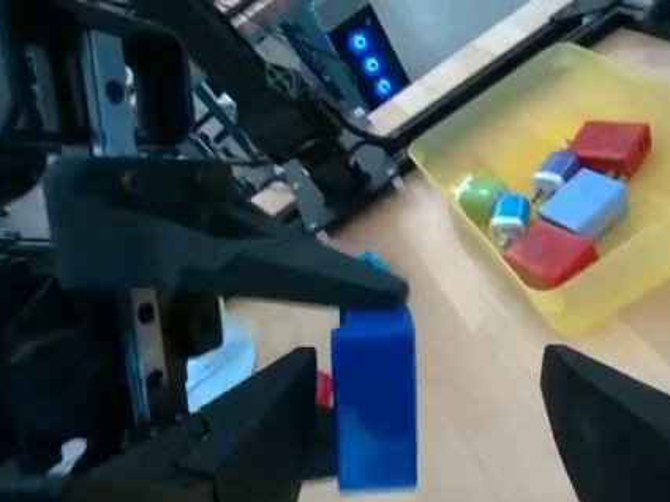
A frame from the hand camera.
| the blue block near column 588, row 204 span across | 6 cm |
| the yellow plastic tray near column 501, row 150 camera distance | 54 cm |
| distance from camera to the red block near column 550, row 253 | 39 cm |
